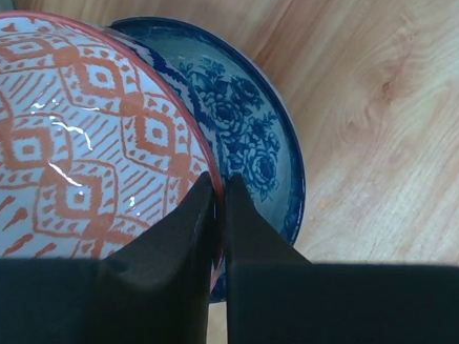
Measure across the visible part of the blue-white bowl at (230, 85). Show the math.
Physical size ≈ 9.6 cm
Edge pixels: (163, 18), (304, 205)
Size in the image = sqrt((304 - 163)^2 + (205 - 18)^2) = 234 px
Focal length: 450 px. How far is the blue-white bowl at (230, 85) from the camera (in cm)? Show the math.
Depth = focal length * physical size / size in the image = 450 * 9.6 / 234 = 18.5 cm
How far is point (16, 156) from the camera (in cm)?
17.1
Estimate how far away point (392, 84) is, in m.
0.191
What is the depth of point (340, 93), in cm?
20.0
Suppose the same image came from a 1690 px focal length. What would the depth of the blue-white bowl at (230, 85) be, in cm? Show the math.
Depth = focal length * physical size / size in the image = 1690 * 9.6 / 234 = 69.3 cm
